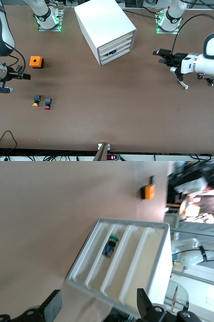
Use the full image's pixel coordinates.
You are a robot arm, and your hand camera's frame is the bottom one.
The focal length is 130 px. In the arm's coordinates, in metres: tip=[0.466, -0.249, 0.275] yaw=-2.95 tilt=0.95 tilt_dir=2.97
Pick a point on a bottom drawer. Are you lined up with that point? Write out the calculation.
Bottom drawer: at (91, 258)
Spot straight below the gripper: (15, 244)
Error right in the picture ≈ 0.206 m
Error up in the picture ≈ -0.113 m
Picture right, in the arm's axes = (cos(yaw), sin(yaw)) = (cos(-2.95), sin(-2.95)) = (-0.982, -0.190)
Picture up, in the arm's axes = (-sin(yaw), cos(yaw)) = (0.190, -0.982)
Move = error right × picture right + error up × picture up = 0.206 × (-0.982, -0.190) + (-0.113) × (0.190, -0.982) = (-0.224, 0.072) m
Target = tip + move = (0.466, -0.249) + (-0.224, 0.072) = (0.242, -0.177) m
Distance to move = √((-0.224)² + 0.072²) = 0.235 m
Lined up (within 0.02 m)? 0.235 ≥ 0.02, so no
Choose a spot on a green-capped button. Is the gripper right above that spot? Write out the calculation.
Green-capped button: at (110, 246)
Spot straight below the gripper: (15, 244)
Error right in the picture ≈ 0.254 m
Error up in the picture ≈ -0.069 m
Picture right, in the arm's axes = (cos(yaw), sin(yaw)) = (cos(-2.95), sin(-2.95)) = (-0.982, -0.190)
Picture up, in the arm's axes = (-sin(yaw), cos(yaw)) = (0.190, -0.982)
Move = error right × picture right + error up × picture up = 0.254 × (-0.982, -0.190) + (-0.069) × (0.190, -0.982) = (-0.263, 0.019) m
Target = tip + move = (0.466, -0.249) + (-0.263, 0.019) = (0.203, -0.230) m
Distance to move = √((-0.263)² + 0.019²) = 0.264 m
Lined up (within 0.02 m)? 0.264 ≥ 0.02, so no
